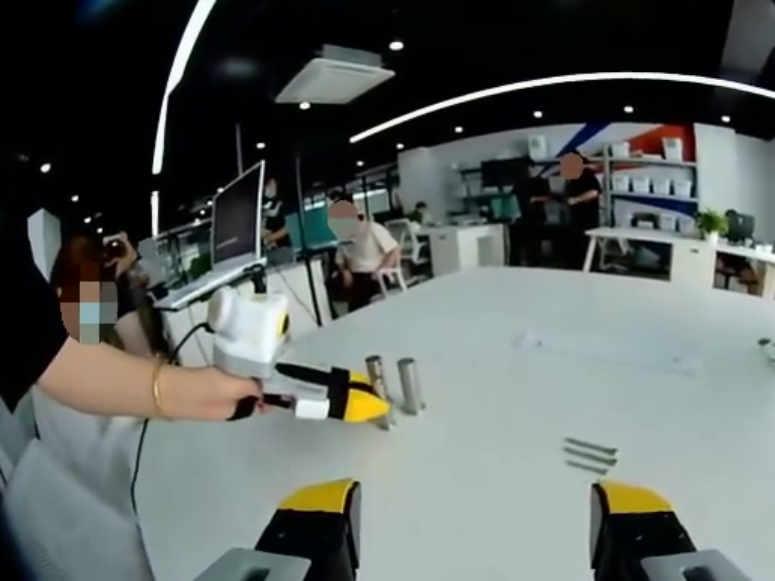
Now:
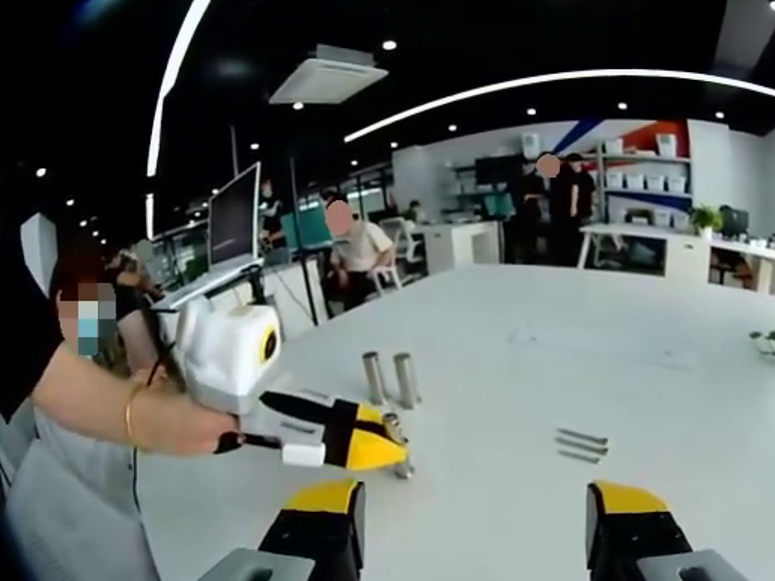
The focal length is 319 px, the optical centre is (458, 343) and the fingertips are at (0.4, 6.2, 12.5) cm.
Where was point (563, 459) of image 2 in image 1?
[571, 469]
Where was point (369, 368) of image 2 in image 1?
[372, 371]
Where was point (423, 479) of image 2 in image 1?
[423, 480]
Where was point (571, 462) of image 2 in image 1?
[578, 472]
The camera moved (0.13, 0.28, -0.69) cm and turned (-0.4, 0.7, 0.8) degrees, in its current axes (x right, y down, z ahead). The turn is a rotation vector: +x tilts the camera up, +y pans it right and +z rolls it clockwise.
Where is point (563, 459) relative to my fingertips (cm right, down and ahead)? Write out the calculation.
In image 1: (571, 469)
Lens distortion: too large to triangulate
Depth by eye ≈ 26.9 cm
Right of the camera ≈ 9.7 cm
Down from the camera ≈ 10.8 cm
Offset = (right, down, depth) − fingertips = (9.7, 10.8, 26.9) − (0.4, 6.2, 12.5) = (9.3, 4.6, 14.4) cm
Would the fingertips close on that exact spot? no
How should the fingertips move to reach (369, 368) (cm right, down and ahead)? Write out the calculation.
In image 1: (372, 371)
Lens distortion: small
With the camera's turn undone = (372, 371) rotated by (0.4, -0.7, -0.8) degrees = (368, 370)
Parallax in y = 370 − 368 = 2 px, too small to triangulate
Depth by eye ≈ 36.4 cm
Right of the camera ≈ -10.5 cm
Down from the camera ≈ 2.9 cm
Offset = (right, down, depth) − fingertips = (-10.5, 2.9, 36.4) − (0.4, 6.2, 12.5) = (-10.9, -3.3, 23.9) cm
Would the fingertips close on that exact spot? no
